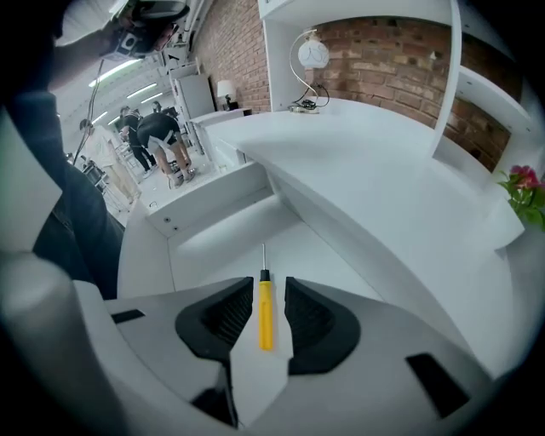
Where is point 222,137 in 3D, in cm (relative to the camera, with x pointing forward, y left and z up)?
(30.5, 13.8, 21.8)

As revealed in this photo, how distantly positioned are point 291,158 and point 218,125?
493mm

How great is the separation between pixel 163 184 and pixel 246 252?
2.459 meters

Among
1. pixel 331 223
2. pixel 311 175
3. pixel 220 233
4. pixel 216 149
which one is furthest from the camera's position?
pixel 216 149

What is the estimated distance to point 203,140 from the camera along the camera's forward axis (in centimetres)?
147.8

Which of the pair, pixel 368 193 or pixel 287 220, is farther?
pixel 287 220

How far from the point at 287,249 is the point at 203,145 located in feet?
7.416

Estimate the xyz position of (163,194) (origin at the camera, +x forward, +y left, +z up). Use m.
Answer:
(1.566, 1.654, 0.339)

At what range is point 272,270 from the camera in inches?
8.33

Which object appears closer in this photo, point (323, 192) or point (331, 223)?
point (323, 192)

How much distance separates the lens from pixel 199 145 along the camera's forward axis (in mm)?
2241

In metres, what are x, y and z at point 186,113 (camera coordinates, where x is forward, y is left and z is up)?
(1.761, 1.659, 1.975)

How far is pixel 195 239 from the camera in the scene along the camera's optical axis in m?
0.261

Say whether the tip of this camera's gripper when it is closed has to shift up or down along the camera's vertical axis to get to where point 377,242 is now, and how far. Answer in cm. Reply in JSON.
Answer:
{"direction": "up", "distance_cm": 3.3}

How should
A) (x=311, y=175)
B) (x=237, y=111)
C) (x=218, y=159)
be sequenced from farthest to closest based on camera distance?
(x=237, y=111), (x=218, y=159), (x=311, y=175)

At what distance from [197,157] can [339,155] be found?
288.1cm

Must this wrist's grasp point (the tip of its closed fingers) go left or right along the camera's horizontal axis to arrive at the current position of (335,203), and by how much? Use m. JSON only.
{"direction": "right", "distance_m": 0.065}

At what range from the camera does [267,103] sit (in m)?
0.975

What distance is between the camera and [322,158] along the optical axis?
0.169 metres

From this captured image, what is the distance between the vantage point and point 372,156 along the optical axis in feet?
0.579

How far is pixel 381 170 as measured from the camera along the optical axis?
0.146 metres

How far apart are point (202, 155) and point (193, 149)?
81.2 cm

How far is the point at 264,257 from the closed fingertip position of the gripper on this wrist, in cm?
11.9

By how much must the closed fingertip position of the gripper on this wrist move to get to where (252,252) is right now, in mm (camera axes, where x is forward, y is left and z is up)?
(130, 32, -14)

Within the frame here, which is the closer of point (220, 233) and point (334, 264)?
point (334, 264)

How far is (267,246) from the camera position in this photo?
0.793ft

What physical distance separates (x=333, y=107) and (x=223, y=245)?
0.788m
